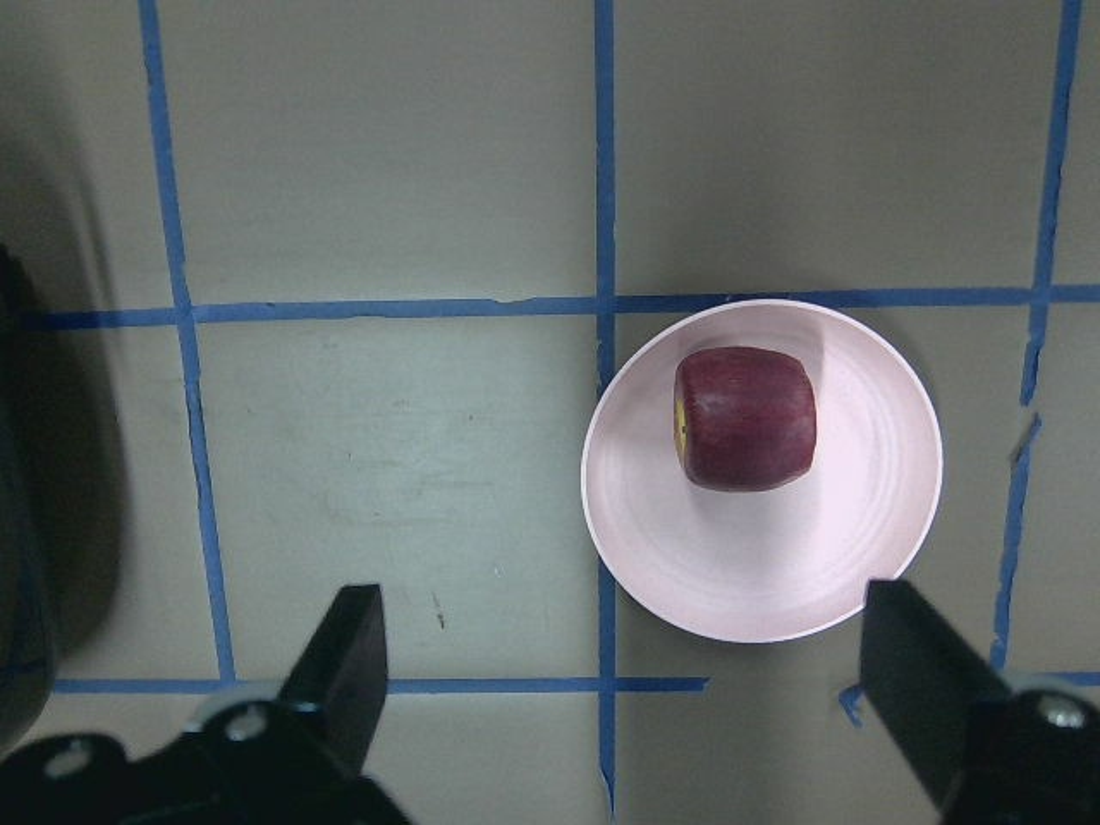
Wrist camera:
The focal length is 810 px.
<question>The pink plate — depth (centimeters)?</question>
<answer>48</answer>
